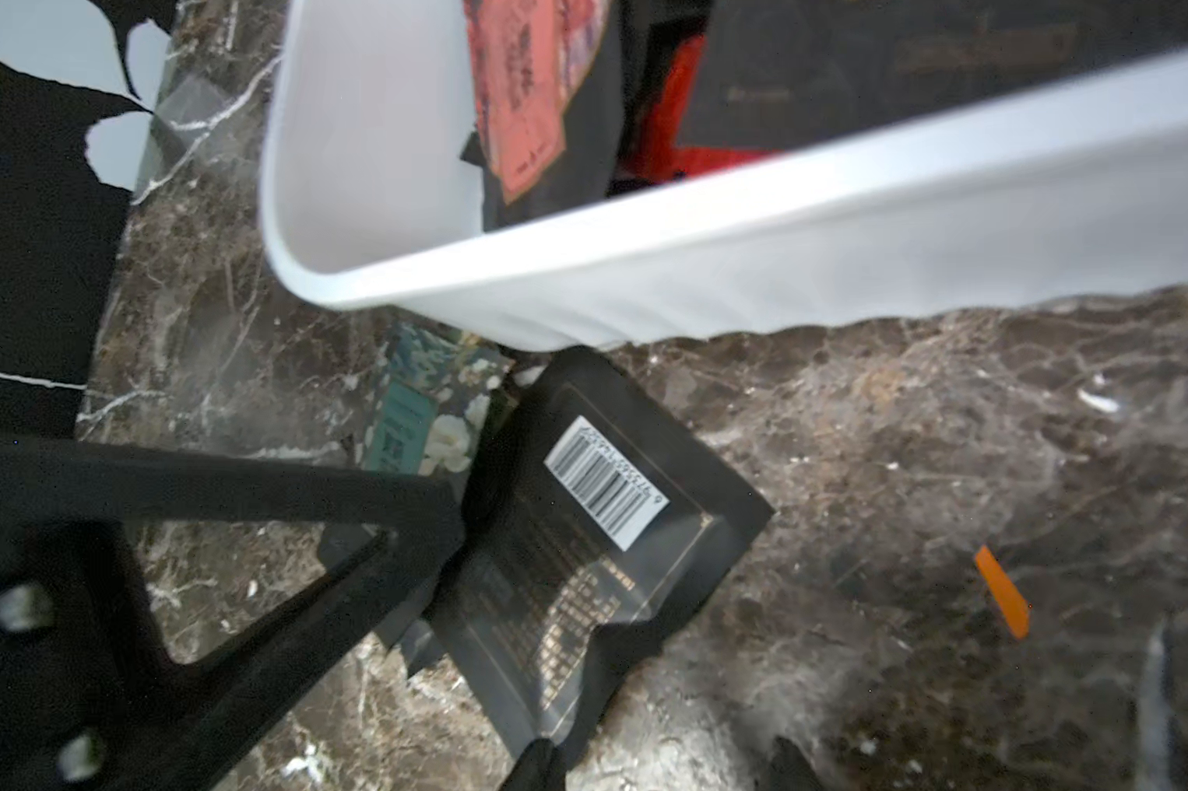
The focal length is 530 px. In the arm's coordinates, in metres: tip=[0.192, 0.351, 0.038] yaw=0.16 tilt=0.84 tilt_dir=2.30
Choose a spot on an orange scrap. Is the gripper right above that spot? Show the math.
Orange scrap: at (1005, 593)
Where the gripper would land: (717, 723)
Offset right in the image ~ 0.057 m
Offset up in the image ~ 0.028 m
Image right, in the arm's axes = (cos(yaw), sin(yaw)) = (cos(0.16), sin(0.16)) = (0.987, 0.159)
Image up, in the arm's axes = (-sin(yaw), cos(yaw)) = (-0.159, 0.987)
Move = offset right * image right + offset up * image up = 0.057 * (0.987, 0.159) + 0.028 * (-0.159, 0.987) = (0.052, 0.037) m
Target = tip + move = (0.192, 0.351) + (0.052, 0.037) = (0.244, 0.388) m
Length of the move = sqrt(0.052**2 + 0.037**2) = 0.064 m
Lined up (within 0.02 m)? 0.064 >= 0.02, so no
